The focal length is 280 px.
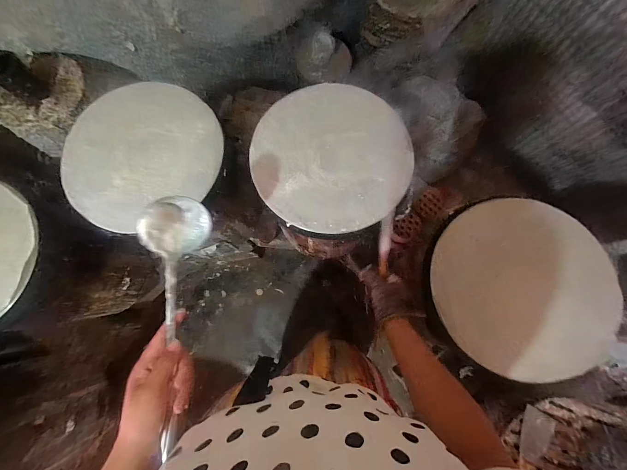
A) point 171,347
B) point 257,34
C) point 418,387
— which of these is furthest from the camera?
point 257,34

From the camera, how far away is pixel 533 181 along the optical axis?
4.972 feet

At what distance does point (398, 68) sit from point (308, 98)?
0.824m

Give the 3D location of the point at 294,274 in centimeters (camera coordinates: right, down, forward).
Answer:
(-10.2, 21.5, 152.3)

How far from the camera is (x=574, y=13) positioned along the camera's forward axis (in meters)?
1.022

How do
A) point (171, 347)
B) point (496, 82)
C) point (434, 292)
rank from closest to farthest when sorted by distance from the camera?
point (171, 347)
point (434, 292)
point (496, 82)

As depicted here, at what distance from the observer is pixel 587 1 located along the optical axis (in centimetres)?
97.9

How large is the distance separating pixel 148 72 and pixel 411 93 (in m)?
1.148

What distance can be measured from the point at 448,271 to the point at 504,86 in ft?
4.125

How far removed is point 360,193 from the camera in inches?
26.03

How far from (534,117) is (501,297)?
1170 millimetres

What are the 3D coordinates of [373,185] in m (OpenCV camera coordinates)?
(0.141, -0.116, 0.667)

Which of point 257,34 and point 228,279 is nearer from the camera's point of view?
point 257,34

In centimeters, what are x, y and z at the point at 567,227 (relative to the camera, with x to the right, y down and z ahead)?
(55.3, -1.6, 62.0)

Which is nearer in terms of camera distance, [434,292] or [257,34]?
[434,292]

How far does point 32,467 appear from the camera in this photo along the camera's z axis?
2.551ft

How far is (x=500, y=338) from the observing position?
24.25 inches

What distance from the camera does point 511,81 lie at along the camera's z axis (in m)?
1.335

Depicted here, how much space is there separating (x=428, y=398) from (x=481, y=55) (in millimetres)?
1609

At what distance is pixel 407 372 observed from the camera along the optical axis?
467mm

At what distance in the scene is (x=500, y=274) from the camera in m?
0.641

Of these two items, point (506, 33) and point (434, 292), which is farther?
point (506, 33)

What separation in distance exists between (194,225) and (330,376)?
1.109 feet
